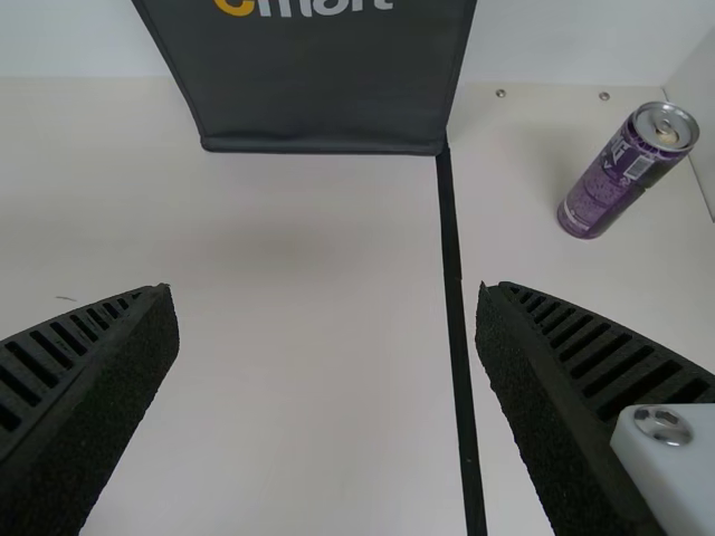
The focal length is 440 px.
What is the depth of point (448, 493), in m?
0.385
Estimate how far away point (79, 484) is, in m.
0.073
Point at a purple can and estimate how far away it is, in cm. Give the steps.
Pixel: (621, 175)
Endpoints: (560, 224), (685, 111)
Size in the image = √((685 − 560)² + (224 − 111)²) = 169 px
Physical size ≈ 15.6 cm
Distance from the camera = focal length × physical size / size in the image = 440 × 15.6 / 169 = 40.6 cm
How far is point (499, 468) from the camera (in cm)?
39.3
